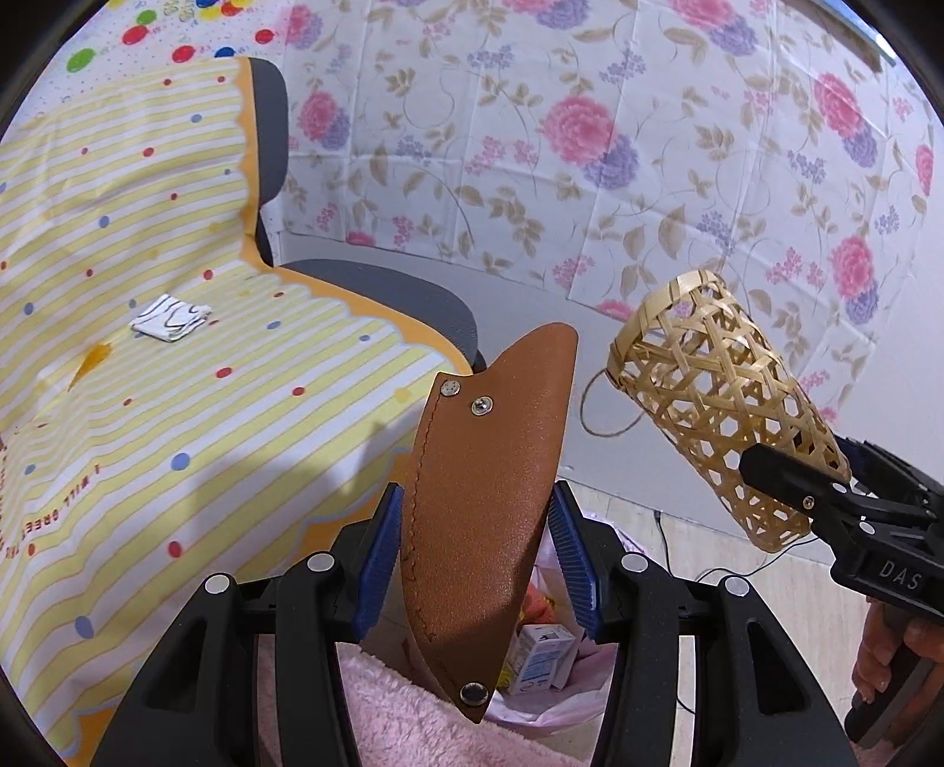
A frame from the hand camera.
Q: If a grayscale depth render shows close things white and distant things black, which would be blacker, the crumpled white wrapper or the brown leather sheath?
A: The crumpled white wrapper.
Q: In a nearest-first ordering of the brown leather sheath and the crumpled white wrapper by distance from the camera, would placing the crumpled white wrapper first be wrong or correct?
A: Wrong.
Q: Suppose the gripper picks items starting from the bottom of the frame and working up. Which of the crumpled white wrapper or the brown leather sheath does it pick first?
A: The brown leather sheath.
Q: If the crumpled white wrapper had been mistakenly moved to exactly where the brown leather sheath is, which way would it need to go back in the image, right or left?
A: Left.
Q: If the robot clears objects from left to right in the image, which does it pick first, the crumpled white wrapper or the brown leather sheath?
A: The crumpled white wrapper.
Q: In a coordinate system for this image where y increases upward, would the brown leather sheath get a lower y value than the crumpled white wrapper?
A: Yes.
